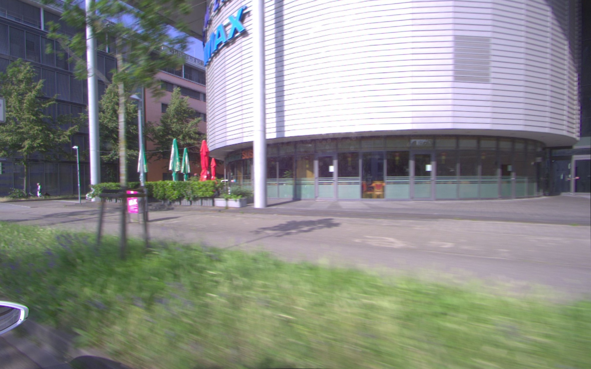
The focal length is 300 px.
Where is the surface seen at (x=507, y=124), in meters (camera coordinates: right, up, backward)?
(9.91, 2.95, -14.18)

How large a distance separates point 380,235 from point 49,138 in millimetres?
35016

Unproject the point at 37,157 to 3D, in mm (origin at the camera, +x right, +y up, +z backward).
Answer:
(-29082, 3564, -33965)

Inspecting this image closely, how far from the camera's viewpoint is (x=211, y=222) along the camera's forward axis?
10.9m

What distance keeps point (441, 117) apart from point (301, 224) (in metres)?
8.80

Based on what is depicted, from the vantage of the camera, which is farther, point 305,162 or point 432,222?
point 305,162

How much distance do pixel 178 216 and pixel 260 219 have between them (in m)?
3.79

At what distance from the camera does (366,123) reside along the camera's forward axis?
1424 centimetres

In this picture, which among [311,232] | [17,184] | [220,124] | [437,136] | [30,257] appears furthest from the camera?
[17,184]

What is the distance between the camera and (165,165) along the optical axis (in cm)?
4413

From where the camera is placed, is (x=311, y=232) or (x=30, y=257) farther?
(x=311, y=232)

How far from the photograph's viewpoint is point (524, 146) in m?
21.2

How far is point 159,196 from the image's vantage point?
17.6m

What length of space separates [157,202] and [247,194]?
277 inches

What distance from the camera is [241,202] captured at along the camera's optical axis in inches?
590

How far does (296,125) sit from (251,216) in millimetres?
5483

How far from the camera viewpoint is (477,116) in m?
13.9

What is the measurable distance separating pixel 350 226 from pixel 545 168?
1768cm

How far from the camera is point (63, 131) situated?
3048 centimetres

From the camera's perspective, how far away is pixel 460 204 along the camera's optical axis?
46.0ft

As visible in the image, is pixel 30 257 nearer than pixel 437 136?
Yes

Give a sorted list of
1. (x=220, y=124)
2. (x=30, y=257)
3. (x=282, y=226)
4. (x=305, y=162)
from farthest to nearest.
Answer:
(x=220, y=124), (x=305, y=162), (x=282, y=226), (x=30, y=257)

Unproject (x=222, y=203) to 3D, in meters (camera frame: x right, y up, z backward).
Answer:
(-3.75, -0.67, -15.40)
